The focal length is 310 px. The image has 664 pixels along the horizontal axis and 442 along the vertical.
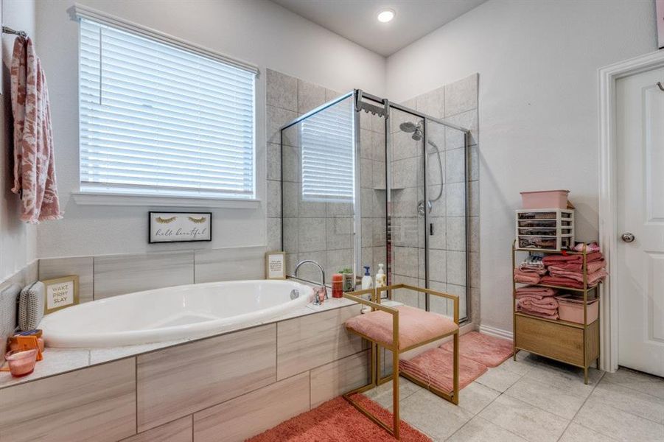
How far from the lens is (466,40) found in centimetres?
283

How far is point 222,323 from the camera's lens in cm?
143

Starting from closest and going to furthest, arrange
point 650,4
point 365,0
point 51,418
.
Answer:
point 51,418 → point 650,4 → point 365,0

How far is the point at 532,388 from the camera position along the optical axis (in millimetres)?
1875

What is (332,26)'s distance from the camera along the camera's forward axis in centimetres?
297

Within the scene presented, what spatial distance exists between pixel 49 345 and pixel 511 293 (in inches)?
115

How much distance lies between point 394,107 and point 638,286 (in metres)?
2.00

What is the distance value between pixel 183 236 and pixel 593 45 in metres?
3.14

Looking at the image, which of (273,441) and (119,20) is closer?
(273,441)

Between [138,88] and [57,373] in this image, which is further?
[138,88]

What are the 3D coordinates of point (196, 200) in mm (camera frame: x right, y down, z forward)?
(-985, -153, 2254)

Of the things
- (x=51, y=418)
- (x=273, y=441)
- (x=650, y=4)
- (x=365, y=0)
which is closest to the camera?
(x=51, y=418)

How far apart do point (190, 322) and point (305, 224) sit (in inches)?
42.2

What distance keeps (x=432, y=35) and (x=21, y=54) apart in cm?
314

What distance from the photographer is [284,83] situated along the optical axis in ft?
8.83

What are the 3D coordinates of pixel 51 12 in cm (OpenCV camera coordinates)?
(-162, -121, 180)

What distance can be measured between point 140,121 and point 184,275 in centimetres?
108

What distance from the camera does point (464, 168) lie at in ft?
9.27

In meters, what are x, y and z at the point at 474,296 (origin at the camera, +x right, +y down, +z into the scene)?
(1.27, 0.68, 2.78)

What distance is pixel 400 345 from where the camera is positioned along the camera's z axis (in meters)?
1.50

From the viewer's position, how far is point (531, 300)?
2143 mm

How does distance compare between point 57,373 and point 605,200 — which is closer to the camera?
point 57,373

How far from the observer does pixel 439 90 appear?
3031 millimetres
